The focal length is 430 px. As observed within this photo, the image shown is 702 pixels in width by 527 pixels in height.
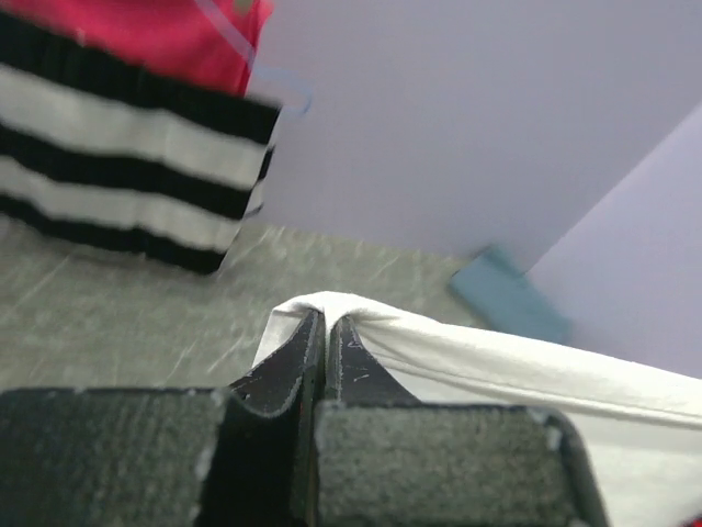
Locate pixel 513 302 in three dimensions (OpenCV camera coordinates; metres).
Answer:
(0.379, 0.083, 0.986)

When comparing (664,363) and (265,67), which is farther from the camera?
(664,363)

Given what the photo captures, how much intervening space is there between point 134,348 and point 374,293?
451mm

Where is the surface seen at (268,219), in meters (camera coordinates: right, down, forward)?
(-0.166, -0.096, 0.878)

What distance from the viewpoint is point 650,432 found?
24.0cm

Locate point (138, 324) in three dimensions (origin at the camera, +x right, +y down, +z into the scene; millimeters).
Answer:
(-314, 87, 637)

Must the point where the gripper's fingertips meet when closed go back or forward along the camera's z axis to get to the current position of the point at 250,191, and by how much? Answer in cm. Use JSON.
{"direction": "forward", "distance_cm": 42.7}

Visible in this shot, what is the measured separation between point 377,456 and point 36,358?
0.671 meters

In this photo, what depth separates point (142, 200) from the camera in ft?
1.848

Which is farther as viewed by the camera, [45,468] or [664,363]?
[664,363]

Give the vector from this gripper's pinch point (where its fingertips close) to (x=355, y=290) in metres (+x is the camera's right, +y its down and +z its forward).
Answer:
(0.019, 0.030, 0.713)

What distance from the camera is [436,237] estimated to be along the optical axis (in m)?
1.006

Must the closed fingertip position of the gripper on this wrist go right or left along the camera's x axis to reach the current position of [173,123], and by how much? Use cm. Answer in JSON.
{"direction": "left", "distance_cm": 19.8}

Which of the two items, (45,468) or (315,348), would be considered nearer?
(45,468)

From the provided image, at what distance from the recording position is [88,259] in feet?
2.203

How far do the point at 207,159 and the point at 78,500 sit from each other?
545 millimetres

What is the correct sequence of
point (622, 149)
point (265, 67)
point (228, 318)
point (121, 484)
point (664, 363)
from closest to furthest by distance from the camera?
point (121, 484) → point (265, 67) → point (228, 318) → point (664, 363) → point (622, 149)

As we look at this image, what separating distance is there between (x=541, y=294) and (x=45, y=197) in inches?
42.04

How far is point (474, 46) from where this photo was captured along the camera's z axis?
66.9 centimetres

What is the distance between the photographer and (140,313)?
649 millimetres

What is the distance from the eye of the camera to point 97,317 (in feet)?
2.027

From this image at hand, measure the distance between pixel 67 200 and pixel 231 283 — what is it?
286 mm

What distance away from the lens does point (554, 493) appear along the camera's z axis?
2.9cm

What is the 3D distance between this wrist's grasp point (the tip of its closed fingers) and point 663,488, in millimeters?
247

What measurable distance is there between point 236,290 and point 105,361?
23.2 centimetres

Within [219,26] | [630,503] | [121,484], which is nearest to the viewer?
[121,484]

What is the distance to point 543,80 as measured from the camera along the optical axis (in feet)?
2.402
